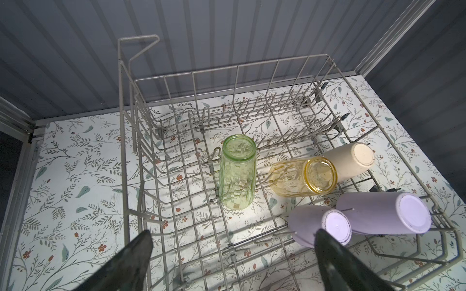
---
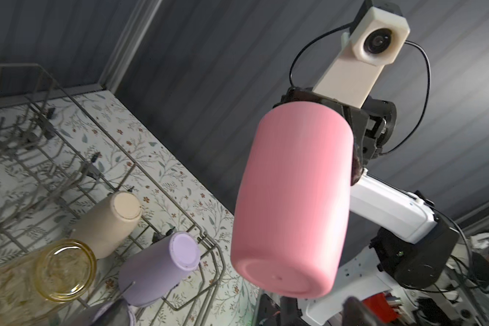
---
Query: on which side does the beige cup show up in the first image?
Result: right
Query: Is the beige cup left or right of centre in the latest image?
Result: left
